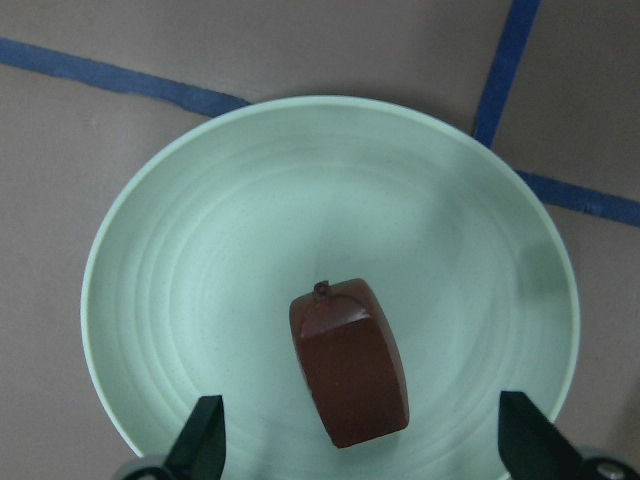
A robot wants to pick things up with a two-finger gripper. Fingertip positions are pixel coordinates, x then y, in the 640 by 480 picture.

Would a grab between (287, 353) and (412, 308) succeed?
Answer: Yes

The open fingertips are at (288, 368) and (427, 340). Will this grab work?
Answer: Yes

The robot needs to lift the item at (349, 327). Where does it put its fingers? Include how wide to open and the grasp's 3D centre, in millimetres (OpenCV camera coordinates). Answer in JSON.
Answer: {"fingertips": [[288, 354], [415, 316]], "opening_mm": 55, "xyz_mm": [11, 39, 192]}

